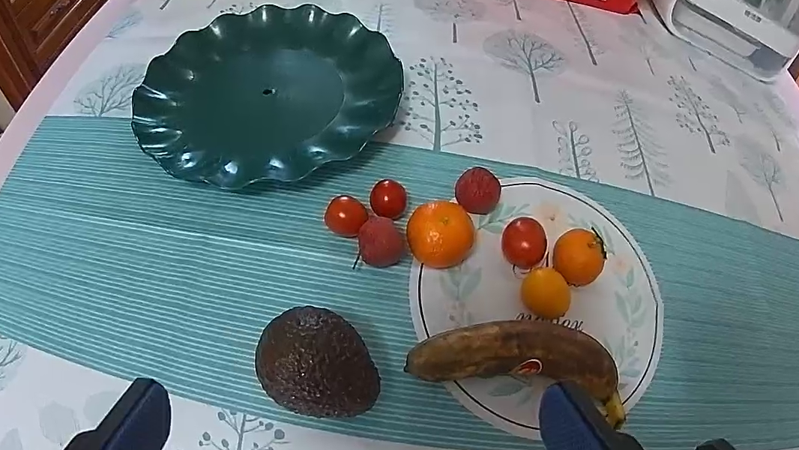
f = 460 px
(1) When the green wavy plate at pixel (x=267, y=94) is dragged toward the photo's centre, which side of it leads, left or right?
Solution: right
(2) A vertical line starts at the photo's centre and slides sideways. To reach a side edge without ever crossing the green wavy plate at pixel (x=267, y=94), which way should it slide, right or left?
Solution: right
